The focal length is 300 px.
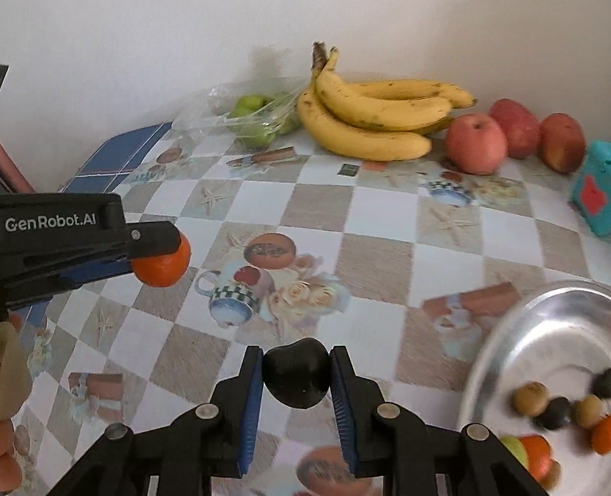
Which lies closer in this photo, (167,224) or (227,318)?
(167,224)

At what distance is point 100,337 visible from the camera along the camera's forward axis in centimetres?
26.1

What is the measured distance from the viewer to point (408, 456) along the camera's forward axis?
2.23 inches

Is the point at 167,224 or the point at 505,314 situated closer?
the point at 167,224

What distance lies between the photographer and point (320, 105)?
341mm

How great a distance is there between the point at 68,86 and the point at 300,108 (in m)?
0.646

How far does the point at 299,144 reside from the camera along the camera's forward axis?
15.19 inches

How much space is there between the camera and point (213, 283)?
0.902ft

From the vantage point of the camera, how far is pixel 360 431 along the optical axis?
70mm

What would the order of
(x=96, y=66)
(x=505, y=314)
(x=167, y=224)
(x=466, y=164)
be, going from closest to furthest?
(x=167, y=224) → (x=505, y=314) → (x=466, y=164) → (x=96, y=66)

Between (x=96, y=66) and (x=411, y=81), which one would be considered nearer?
(x=411, y=81)

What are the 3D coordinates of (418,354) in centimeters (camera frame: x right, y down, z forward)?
(8.5, 7.7, 20.1)

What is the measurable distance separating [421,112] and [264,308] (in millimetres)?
261

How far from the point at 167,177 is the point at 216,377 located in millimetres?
303

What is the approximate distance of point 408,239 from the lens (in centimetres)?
26.1

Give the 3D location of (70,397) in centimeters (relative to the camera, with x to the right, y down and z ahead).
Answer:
(-25.6, 15.6, 22.0)

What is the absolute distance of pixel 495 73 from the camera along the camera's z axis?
0.991ft

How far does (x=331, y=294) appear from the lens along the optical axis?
0.245m

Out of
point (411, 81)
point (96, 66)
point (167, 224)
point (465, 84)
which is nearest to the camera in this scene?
point (167, 224)

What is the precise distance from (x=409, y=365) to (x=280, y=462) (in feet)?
0.384

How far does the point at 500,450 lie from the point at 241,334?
215mm

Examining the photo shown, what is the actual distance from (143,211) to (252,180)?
0.518 feet

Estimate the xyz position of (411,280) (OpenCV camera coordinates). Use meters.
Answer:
(0.088, 0.025, 0.238)
